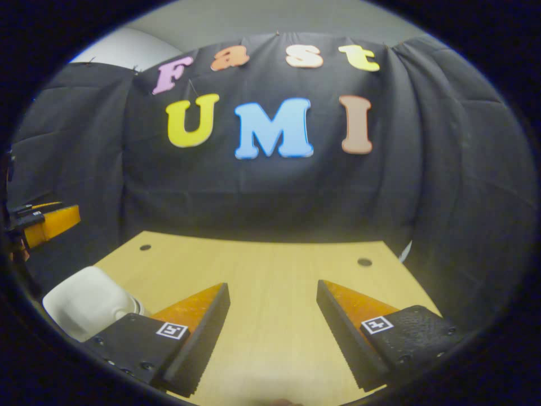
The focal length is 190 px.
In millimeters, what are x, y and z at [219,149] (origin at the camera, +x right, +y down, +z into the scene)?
(-258, -311, 859)

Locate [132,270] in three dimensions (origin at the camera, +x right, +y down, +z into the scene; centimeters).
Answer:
(-46.7, 25.3, 43.7)

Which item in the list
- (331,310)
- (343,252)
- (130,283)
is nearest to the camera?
(331,310)

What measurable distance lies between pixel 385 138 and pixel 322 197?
506 mm

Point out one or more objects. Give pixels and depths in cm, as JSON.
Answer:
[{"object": "black cloth wall", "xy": [269, 192], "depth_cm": 84.2}]

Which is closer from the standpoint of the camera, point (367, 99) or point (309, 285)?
point (309, 285)

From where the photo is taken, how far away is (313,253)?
598mm

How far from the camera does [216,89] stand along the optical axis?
2.771ft

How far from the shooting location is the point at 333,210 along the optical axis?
81.4cm

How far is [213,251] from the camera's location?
605 mm

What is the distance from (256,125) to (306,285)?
81.4 cm

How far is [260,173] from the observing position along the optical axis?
33.14 inches

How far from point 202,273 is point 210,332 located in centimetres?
46.5

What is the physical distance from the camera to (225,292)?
0.420 ft

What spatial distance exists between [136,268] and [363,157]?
1.085 meters

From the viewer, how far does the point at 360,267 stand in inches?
19.48

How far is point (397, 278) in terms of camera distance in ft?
1.327

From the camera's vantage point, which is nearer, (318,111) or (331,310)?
(331,310)
